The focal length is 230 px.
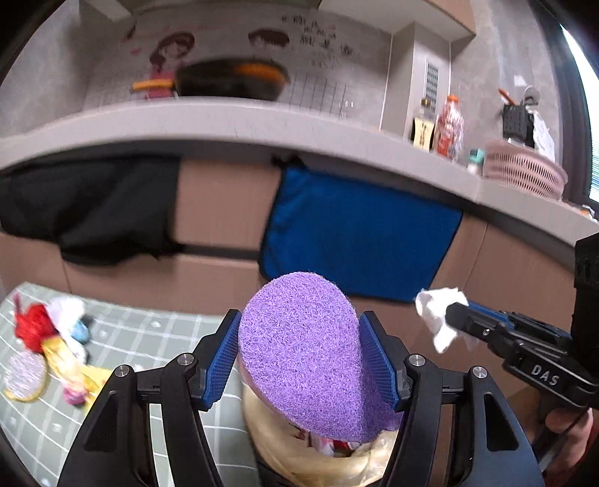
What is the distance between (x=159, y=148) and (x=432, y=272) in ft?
1.775

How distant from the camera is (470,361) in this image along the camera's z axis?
0.341 meters

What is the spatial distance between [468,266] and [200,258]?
51.4 cm

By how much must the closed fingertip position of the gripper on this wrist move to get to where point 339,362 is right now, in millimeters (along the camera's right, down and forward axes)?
(19, 17, -31)

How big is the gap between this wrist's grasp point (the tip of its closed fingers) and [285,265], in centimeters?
22.6

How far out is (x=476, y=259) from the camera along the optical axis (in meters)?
0.371

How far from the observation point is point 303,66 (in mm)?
673

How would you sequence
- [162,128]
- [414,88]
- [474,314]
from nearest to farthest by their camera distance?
[474,314], [162,128], [414,88]

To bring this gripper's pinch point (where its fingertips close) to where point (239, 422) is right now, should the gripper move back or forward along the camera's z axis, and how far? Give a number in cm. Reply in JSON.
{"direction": "forward", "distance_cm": 7.9}

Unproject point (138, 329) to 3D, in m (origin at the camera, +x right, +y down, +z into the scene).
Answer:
(-0.265, 0.125, 0.294)

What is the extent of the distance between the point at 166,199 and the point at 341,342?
11.34 inches

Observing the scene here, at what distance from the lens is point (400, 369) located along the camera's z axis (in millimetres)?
69

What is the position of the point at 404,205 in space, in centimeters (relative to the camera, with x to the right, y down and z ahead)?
(17.6, -8.1, 35.6)

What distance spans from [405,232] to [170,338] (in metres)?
0.429

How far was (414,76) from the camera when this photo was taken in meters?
0.570

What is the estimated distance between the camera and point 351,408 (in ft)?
0.284

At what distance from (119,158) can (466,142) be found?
0.847 meters

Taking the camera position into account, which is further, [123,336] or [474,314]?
[123,336]

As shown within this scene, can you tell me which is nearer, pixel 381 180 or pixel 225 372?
pixel 225 372

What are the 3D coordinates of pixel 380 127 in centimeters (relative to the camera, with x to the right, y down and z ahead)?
(33.0, -52.1, 81.4)

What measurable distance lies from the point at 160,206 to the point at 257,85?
371 mm

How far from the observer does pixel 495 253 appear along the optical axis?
324 mm

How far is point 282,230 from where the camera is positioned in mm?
331

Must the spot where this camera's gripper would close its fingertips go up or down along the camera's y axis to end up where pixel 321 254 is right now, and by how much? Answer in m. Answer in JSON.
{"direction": "up", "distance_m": 0.033}

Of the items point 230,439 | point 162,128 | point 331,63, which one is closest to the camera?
point 230,439

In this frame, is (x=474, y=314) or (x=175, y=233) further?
(x=175, y=233)

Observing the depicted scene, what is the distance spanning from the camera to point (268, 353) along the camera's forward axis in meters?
0.096
